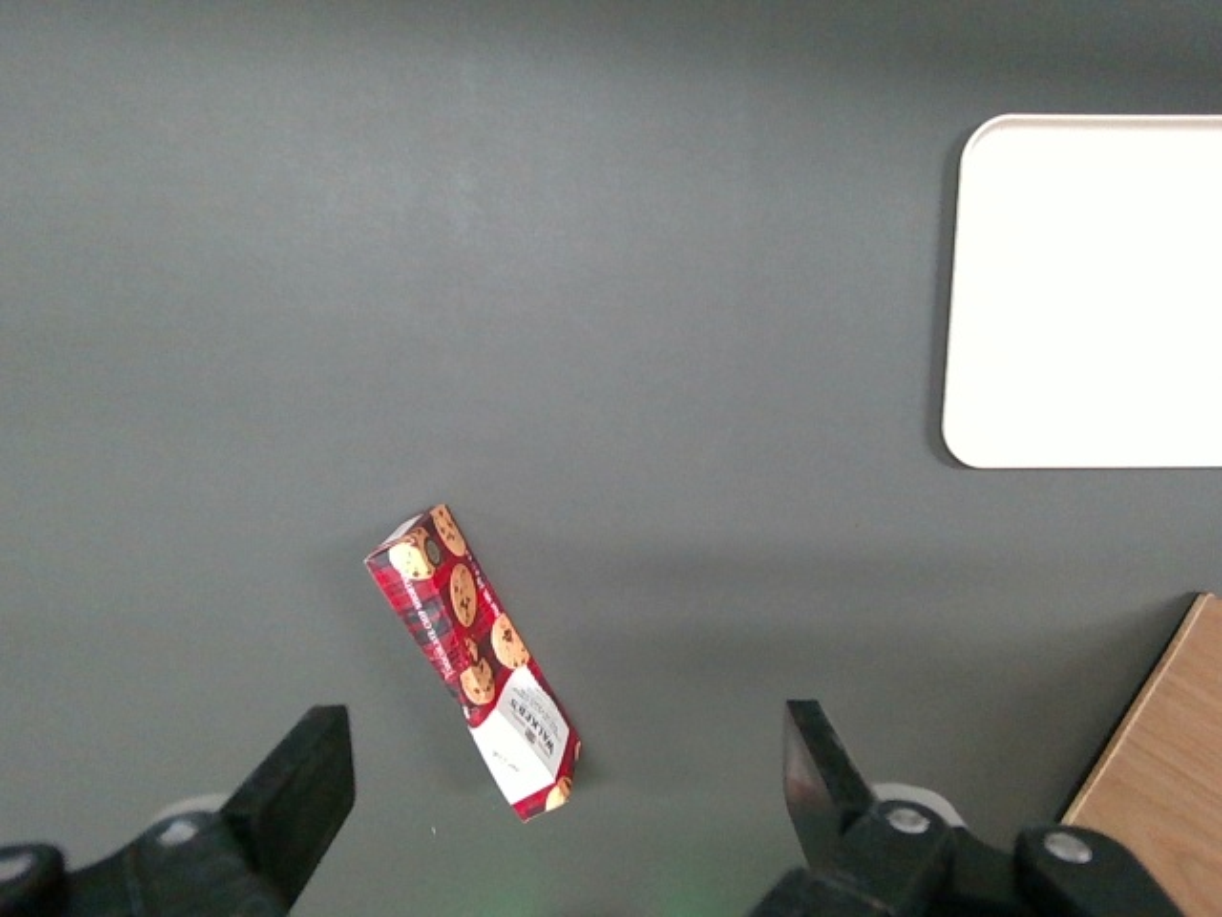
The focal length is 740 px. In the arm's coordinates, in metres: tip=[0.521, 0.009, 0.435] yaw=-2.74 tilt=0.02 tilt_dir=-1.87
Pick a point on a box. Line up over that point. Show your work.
Box: at (474, 660)
Where the gripper would land: (590, 453)
Error right in the image: about -0.088 m
Error up in the image: about -0.146 m
Image right, in the arm's axes = (cos(yaw), sin(yaw)) = (cos(-2.74), sin(-2.74)) = (-0.920, -0.391)
Image up, in the arm's axes = (-sin(yaw), cos(yaw)) = (0.391, -0.920)
Move = error right * image right + error up * image up = -0.088 * (-0.920, -0.391) + (-0.146) * (0.391, -0.920) = (0.024, 0.169) m
Target = tip + move = (0.521, 0.009) + (0.024, 0.169) = (0.545, 0.178) m
Distance to move = sqrt(0.024^2 + 0.169^2) = 0.171 m
Lined up before the move (within 0.02 m)? 0.171 >= 0.02, so no
